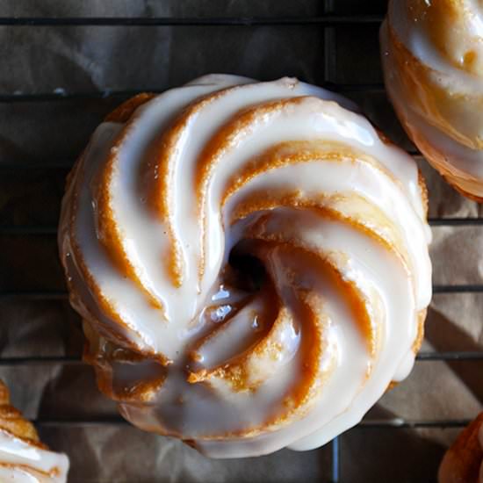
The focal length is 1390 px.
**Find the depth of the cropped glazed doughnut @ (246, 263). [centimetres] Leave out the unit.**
31.9

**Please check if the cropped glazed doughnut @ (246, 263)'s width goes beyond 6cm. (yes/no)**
Yes.

